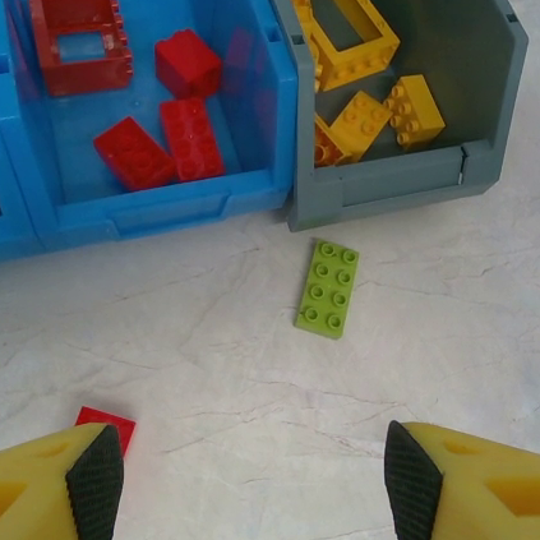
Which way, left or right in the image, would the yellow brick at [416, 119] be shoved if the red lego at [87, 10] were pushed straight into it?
Right

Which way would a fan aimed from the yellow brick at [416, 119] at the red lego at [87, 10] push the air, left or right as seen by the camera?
Left

